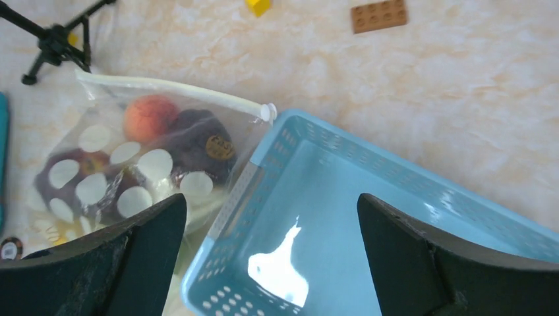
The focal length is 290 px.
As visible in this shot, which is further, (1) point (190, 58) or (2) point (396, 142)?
(1) point (190, 58)

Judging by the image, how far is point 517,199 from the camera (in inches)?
11.52

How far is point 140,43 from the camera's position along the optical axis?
419 millimetres

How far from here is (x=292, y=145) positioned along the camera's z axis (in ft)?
1.06

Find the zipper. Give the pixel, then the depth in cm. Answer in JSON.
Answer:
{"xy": [173, 87], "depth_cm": 30.7}

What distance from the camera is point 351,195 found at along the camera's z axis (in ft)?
1.06

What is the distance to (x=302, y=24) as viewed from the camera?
373 mm

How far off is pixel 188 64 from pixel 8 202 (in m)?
0.34

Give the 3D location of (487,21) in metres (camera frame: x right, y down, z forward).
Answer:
(0.242, -0.162, 0.328)

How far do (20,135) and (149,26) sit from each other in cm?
26.2

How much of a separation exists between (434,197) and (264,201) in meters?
0.18

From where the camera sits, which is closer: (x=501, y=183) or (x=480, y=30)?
(x=501, y=183)

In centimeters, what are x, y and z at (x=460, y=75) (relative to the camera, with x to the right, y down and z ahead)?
(20.8, -9.7, 32.4)

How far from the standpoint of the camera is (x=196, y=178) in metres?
0.26

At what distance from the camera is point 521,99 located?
0.31 m

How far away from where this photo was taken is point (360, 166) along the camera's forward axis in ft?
1.05

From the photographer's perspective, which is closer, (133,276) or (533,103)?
(133,276)

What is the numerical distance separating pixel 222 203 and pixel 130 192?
8.1 centimetres
